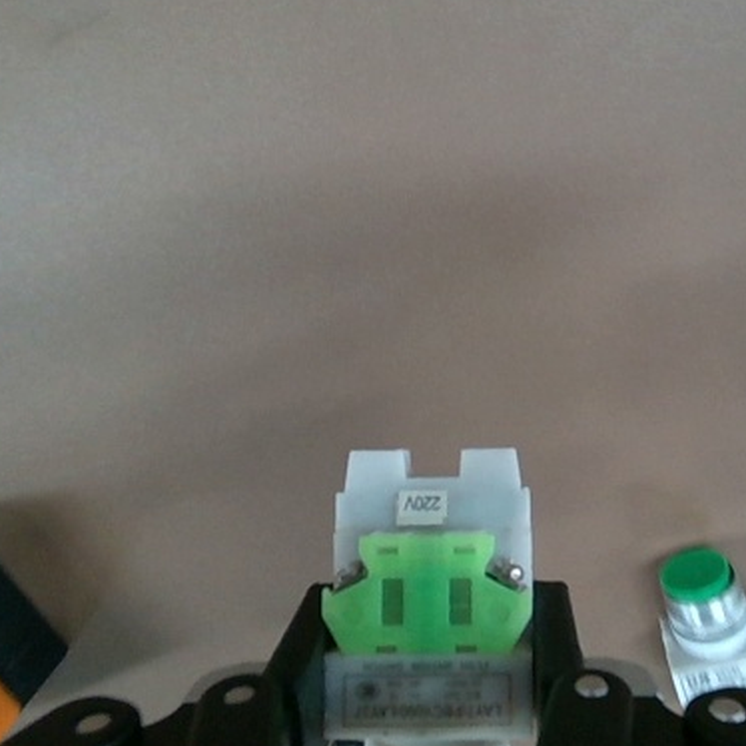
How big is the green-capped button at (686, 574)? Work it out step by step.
Physical span: about 2.4 cm
Endpoints: (661, 574), (731, 574)
Apparent span = 731 - 661 = 70 px
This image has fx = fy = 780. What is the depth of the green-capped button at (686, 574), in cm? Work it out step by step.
Depth = focal length * physical span / apparent span = 780 * 2.4 / 70 = 26.7 cm
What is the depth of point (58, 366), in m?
0.268
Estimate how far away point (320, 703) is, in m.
0.136
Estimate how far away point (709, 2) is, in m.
0.220
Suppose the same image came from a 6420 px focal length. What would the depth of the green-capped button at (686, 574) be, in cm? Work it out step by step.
Depth = focal length * physical span / apparent span = 6420 * 2.4 / 70 = 220.1 cm
